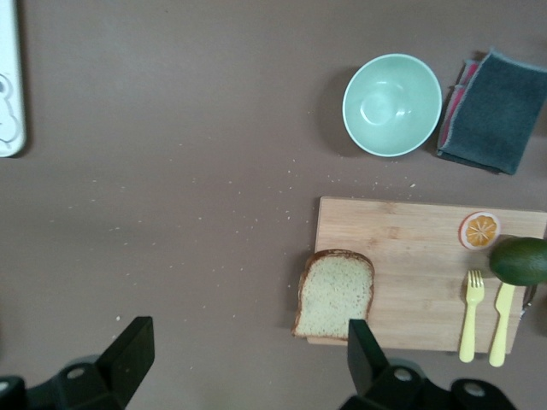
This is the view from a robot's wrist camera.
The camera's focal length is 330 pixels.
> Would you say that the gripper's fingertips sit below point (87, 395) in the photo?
no
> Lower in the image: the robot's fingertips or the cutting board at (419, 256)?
the robot's fingertips
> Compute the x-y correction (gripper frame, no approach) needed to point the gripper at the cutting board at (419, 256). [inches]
right by 9 inches; down by 2 inches
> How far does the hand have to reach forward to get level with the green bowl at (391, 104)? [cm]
29 centimeters
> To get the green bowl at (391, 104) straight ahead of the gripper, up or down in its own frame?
up
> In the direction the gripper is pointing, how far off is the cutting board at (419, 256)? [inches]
13 inches
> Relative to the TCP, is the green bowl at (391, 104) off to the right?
yes
